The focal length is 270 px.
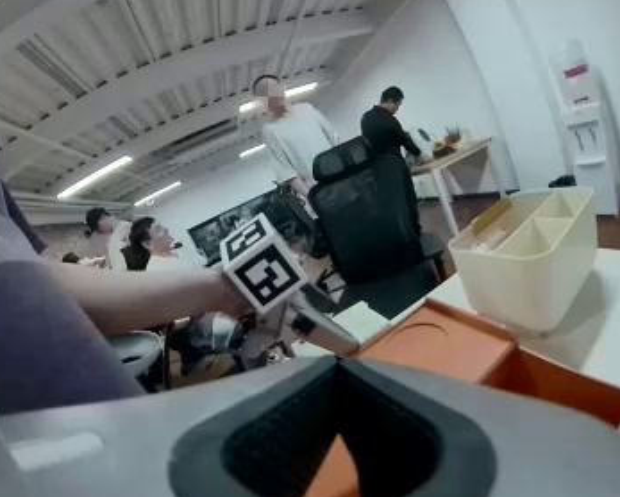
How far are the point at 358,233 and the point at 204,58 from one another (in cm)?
290.5

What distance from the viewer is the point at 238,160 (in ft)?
16.435

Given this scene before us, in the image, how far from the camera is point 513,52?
58.93 inches

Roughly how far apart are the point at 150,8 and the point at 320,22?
2020 millimetres

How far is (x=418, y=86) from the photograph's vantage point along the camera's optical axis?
284.6 centimetres

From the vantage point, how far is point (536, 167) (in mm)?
1836

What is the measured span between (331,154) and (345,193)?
0.739ft

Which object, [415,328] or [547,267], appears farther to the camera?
[415,328]

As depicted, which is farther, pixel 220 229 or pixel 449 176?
pixel 220 229

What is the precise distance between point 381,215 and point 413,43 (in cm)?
273.7

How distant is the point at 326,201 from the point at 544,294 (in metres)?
1.255

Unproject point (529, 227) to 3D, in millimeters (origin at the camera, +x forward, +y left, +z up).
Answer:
(292, -295, 24)

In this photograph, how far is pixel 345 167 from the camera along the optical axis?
52.86 inches

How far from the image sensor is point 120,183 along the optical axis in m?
4.783

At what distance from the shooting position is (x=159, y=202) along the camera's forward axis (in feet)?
16.306

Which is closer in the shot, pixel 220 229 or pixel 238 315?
pixel 238 315

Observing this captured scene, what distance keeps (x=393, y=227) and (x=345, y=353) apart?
1.057m

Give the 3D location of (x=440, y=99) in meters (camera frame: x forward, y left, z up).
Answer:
(2.654, -1.501, 1.758)

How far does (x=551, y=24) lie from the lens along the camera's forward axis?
1.120m

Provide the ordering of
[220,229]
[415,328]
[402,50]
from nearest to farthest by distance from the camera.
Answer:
[415,328] < [402,50] < [220,229]

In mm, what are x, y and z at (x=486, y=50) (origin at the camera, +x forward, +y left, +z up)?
(1694, -1507, 1734)

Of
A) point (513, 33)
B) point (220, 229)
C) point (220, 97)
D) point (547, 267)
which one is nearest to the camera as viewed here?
point (547, 267)

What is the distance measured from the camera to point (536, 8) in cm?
113.6
